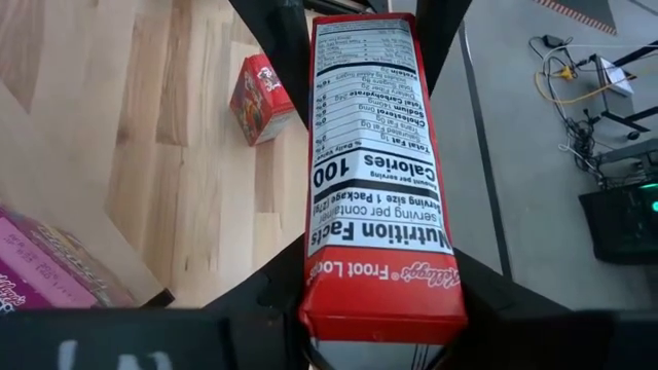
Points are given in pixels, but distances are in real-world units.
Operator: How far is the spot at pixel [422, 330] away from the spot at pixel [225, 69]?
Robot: 51.3 centimetres
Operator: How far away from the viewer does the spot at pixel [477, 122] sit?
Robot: 201.3 centimetres
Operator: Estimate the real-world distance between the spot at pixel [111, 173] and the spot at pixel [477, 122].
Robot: 201.0 centimetres
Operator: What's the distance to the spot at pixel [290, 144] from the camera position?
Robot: 51.3 centimetres
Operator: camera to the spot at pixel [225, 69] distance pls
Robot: 49.9 centimetres
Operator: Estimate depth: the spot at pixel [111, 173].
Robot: 39.9 centimetres
